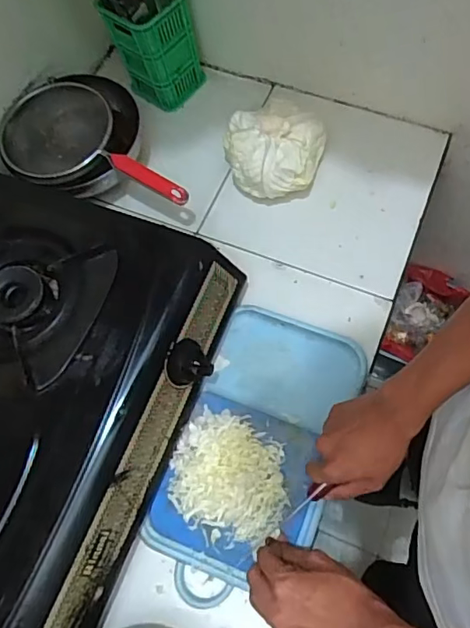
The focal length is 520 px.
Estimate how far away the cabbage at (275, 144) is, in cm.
77.3
